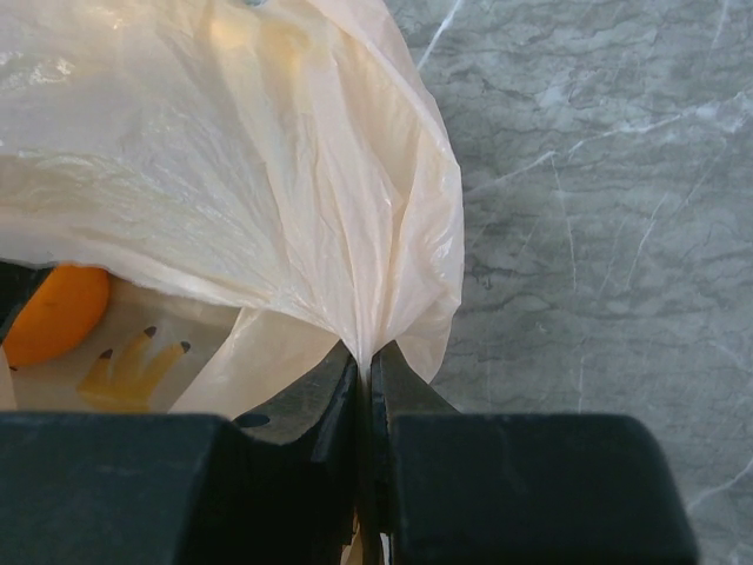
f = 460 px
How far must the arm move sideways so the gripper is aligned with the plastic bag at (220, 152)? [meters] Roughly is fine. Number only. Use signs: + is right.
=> -0.07
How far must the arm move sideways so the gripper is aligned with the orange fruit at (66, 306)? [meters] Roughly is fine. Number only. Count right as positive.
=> -0.16
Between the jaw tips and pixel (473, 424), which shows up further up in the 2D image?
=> the jaw tips
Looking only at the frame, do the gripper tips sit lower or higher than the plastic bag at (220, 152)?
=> lower
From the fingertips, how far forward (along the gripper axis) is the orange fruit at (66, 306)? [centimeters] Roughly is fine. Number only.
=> 6
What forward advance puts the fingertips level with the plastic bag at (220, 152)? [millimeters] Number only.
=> 94
